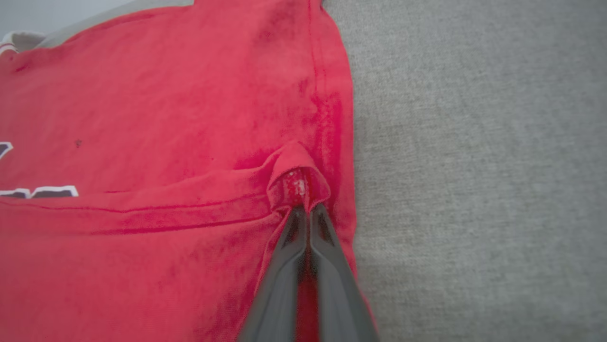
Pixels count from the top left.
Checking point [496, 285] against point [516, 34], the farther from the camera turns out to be point [516, 34].
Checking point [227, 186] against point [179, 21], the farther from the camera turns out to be point [179, 21].
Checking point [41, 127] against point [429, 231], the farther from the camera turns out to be point [41, 127].
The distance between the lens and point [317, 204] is 3.7 in.
